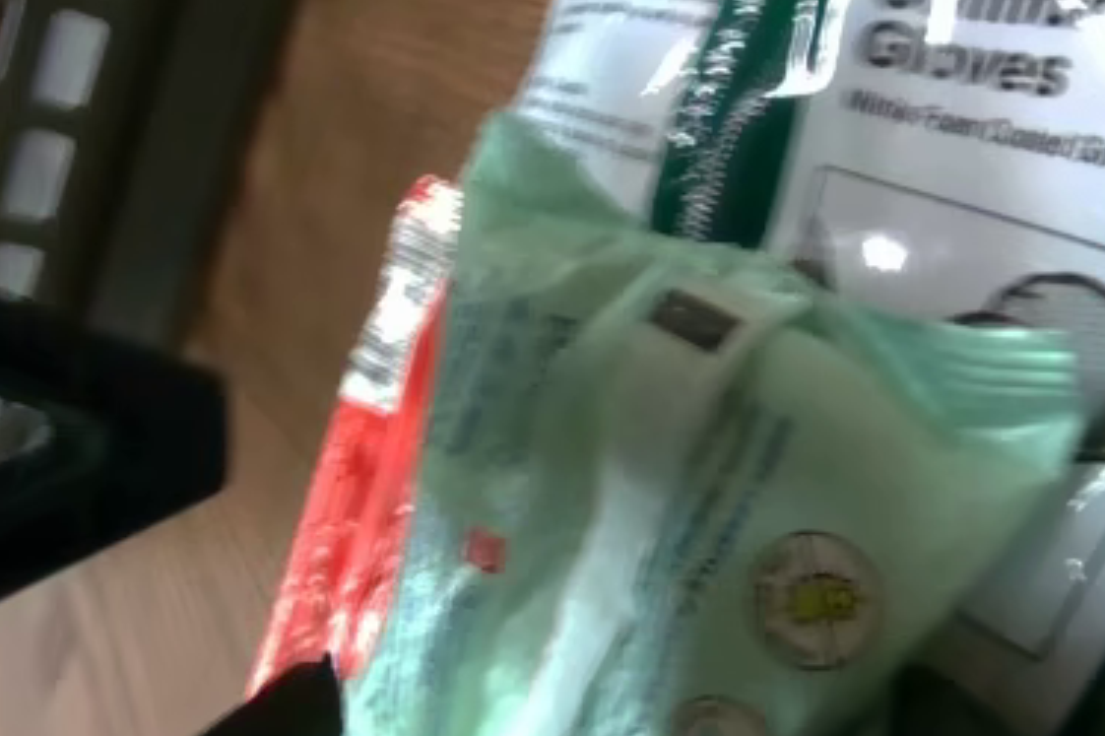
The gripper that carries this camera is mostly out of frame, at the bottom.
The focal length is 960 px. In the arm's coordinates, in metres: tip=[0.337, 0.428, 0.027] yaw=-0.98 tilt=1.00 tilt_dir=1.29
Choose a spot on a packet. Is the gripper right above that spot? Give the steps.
Packet: at (1085, 78)
Where the gripper would land: (652, 707)
Offset right in the picture ≈ 0.045 m
Offset up in the picture ≈ 0.061 m
Picture right, in the arm's axes = (cos(yaw), sin(yaw)) = (cos(-0.98), sin(-0.98)) = (0.557, -0.830)
Picture up, in the arm's axes = (-sin(yaw), cos(yaw)) = (0.830, 0.557)
Move = offset right × picture right + offset up × picture up = 0.045 × (0.557, -0.830) + 0.061 × (0.830, 0.557) = (0.076, -0.003) m
Goal = tip + move = (0.337, 0.428) + (0.076, -0.003) = (0.413, 0.425) m
Length of the move = √(0.076² + (-0.003)²) = 0.076 m
Lined up (within 0.02 m)? 0.076 ≥ 0.02, so no
